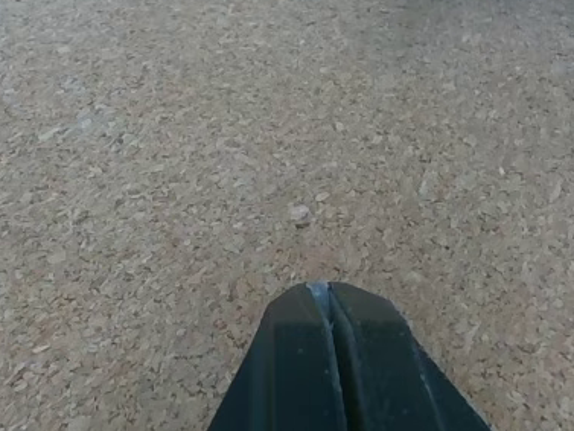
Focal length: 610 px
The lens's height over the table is 3.5 in.
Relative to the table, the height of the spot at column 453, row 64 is 0.0 in.
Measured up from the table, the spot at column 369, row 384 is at 1.0 in.
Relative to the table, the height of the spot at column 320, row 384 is 1.0 in.
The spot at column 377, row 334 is 0.8 in above the table.
